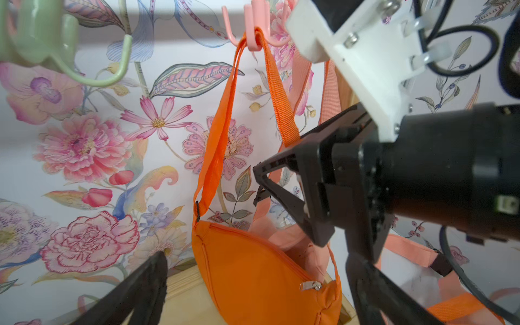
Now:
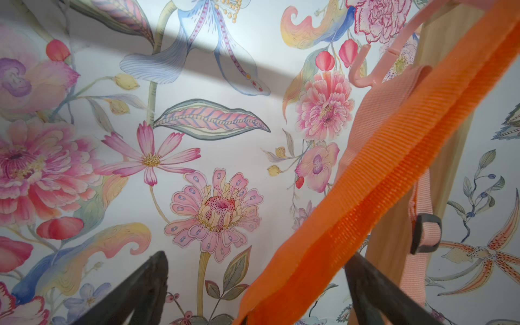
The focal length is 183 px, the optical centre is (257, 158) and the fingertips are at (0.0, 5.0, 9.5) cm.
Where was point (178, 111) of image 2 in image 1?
[164, 79]
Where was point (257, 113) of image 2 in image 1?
[228, 61]
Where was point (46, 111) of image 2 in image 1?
[77, 108]
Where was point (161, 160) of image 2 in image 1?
[165, 121]
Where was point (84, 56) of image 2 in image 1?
[81, 57]
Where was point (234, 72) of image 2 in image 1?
[198, 29]
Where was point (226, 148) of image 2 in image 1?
[210, 99]
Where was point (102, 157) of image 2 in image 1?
[126, 129]
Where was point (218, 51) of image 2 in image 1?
[178, 14]
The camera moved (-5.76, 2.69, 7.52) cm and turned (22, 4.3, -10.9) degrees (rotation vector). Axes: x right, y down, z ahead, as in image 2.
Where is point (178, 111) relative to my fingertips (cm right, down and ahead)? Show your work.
Same point in image 1: (164, 79)
Lens distortion: small, but non-square pixels can throw off triangulation
Depth by eye ≈ 23.7 cm
Right of the camera ≈ -10.2 cm
Down from the camera ≈ -5.8 cm
From the fingertips = (right, down, depth) - fingertips = (-10.2, -5.8, 23.7) - (0.0, 5.0, 9.5) = (-10.2, -10.8, 14.2) cm
Between the fingers? no
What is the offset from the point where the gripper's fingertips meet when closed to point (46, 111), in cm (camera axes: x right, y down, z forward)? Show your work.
Same point in image 1: (77, 108)
Lens distortion: small
With the camera's turn undone = (77, 108) rotated by (-22, -4.3, 10.9) degrees = (68, 143)
Parallax in y = 143 - 111 = 32 px
Pixels from centre = 143 - 158 = -15 px
Depth = (focal length × move down - pixels from centre × move ahead) / parallax = (183 × 2.69 - (-15) × 7.52) / 32 = (492.27 - (-112.8)) / 32 = 605.07 / 32 = 18.9 cm
Right of the camera ≈ -22.0 cm
Down from the camera ≈ -4.5 cm
From the fingertips = (right, down, depth) - fingertips = (-22.0, -4.5, 18.9) - (0.0, 5.0, 9.5) = (-22.0, -9.5, 9.4) cm
Between the fingers? no
